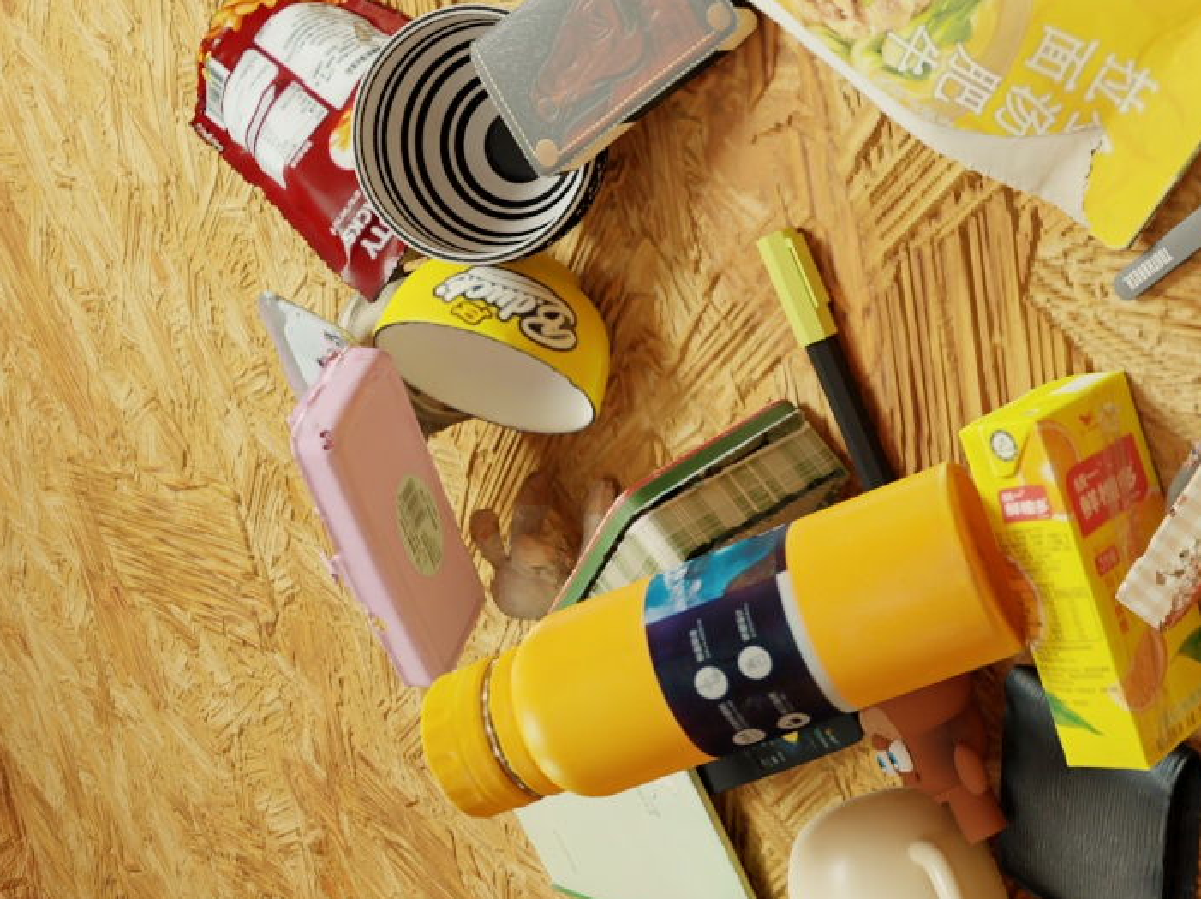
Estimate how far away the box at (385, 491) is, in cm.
82.7
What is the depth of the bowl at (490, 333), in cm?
80.0
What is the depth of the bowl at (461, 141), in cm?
75.3
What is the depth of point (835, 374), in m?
0.671
